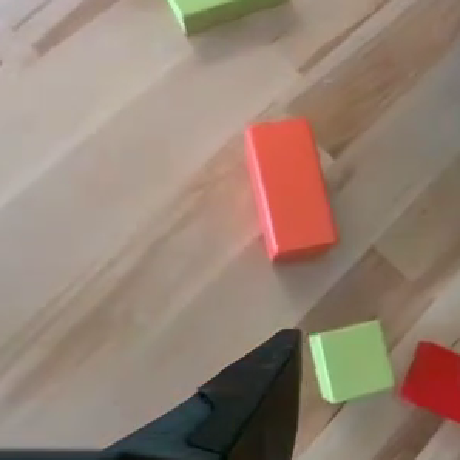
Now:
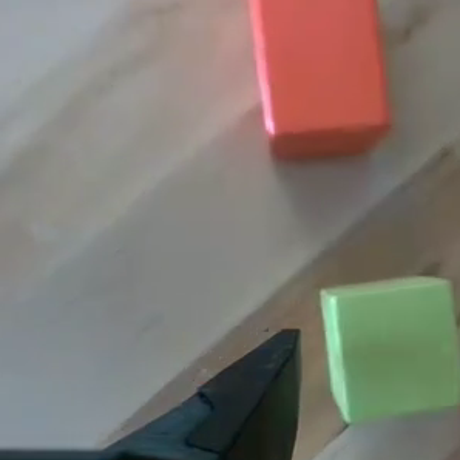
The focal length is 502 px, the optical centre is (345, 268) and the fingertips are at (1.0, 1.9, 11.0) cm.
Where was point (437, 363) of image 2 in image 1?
[379, 364]
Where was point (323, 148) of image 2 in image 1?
[301, 255]
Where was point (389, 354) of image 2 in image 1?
[352, 363]
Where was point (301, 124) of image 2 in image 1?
[291, 244]
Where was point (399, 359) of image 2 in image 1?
[358, 365]
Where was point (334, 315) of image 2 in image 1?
[318, 345]
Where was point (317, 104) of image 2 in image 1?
[297, 231]
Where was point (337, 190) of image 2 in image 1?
[311, 277]
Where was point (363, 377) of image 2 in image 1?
[340, 377]
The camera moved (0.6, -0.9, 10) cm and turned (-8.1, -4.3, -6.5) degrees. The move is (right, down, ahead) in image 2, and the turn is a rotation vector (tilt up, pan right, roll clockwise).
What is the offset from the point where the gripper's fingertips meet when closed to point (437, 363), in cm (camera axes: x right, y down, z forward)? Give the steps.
Match in image 1: (379, 364)
Lens distortion: small
Corrected for the turn = (379, 364) rotated by (8.1, 4.3, 6.5) degrees = (409, 298)
Parallax in y = 298 − 363 = -65 px
Pixels from centre = 298 − 268 = 30 px
Depth = (focal length × move down − pixels from centre × move ahead) ÷ parallax = (502 × (-0.9) − 30 × 10) ÷ (-65) = (-451.8 − 300) ÷ (-65) = -751.8 ÷ (-65) = 11.6 cm
Right of the camera = (x − centre x) × depth ÷ focal length = (437 − 345) × 11.6 ÷ 502 = 2.1 cm
Down from the camera = (y − centre y) × depth ÷ focal length = (363 − 268) × 11.6 ÷ 502 = 2.2 cm
Offset = (right, down, depth) − fingertips = (2.1, 2.2, 11.6) − (1.0, 1.9, 11.0) = (1.1, 0.3, 0.6) cm
Would the fingertips close on that exact spot? maybe
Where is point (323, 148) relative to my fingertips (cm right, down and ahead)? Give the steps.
Match in image 1: (301, 255)
Lens distortion: small
Corrected for the turn = (301, 255) rotated by (8.1, 4.3, 6.5) degrees = (344, 181)
Parallax in y = 181 − 148 = 33 px
Pixels from centre = 181 − 268 = -87 px
Depth = (focal length × move down − pixels from centre × move ahead) ÷ parallax = (502 × (-0.9) − (-87) × 10) ÷ 33 = (-451.8 − (-870)) ÷ 33 = 418.2 ÷ 33 = 12.7 cm
Right of the camera = (x − centre x) × depth ÷ focal length = (323 − 345) × 12.7 ÷ 502 = -0.6 cm
Down from the camera = (y − centre y) × depth ÷ focal length = (148 − 268) × 12.7 ÷ 502 = -3.0 cm
Offset = (right, down, depth) − fingertips = (-0.6, -3.0, 12.7) − (1.0, 1.9, 11.0) = (-1.6, -4.9, 1.7) cm
Would the fingertips close on that exact spot? no
